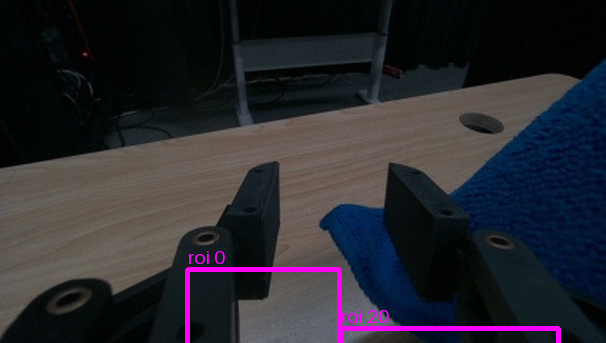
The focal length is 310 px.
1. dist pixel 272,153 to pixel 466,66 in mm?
2480 mm
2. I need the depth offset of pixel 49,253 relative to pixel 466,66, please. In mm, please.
-2093 mm
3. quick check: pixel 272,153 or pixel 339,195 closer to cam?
pixel 339,195
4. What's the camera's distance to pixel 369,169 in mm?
294 mm
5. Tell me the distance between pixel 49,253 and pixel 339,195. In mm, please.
217 mm
